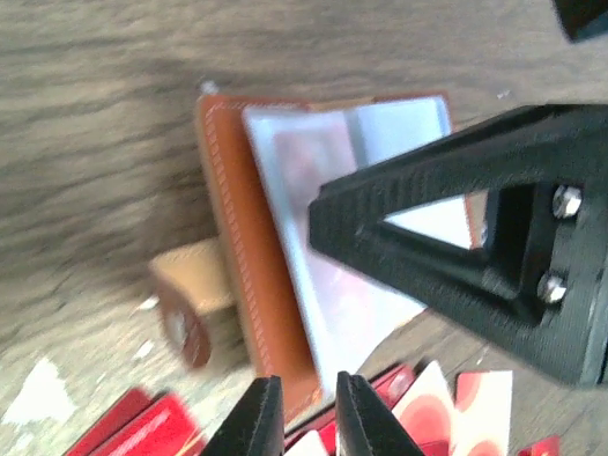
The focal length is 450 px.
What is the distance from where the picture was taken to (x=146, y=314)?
14.4 cm

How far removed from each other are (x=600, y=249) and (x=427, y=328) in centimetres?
13.4

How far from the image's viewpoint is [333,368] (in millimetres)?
144

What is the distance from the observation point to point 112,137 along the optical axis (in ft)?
0.465

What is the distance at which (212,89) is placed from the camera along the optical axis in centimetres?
16.2

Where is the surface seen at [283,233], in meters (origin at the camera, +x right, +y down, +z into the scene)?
(-0.006, 0.002, 0.137)

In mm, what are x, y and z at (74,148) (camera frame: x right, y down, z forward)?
(-68, -24, 135)

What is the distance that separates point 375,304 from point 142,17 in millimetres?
130

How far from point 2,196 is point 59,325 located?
0.039 m

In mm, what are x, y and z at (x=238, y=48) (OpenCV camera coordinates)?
(-24, -67, 170)

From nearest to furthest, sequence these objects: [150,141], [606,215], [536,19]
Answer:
[606,215] → [150,141] → [536,19]

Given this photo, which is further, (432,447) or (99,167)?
(432,447)

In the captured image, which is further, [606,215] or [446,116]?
[446,116]

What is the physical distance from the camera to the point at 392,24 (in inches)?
8.71

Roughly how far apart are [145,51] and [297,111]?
0.180 feet

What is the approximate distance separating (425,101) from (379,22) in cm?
4.3

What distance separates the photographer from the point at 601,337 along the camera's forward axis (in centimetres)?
10.2

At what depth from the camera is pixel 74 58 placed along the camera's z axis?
136 millimetres

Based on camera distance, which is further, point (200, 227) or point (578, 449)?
point (578, 449)

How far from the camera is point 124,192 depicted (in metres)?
0.142

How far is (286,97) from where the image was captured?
0.595 ft

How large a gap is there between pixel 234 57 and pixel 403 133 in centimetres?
8.2

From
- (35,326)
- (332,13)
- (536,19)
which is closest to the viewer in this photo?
(35,326)
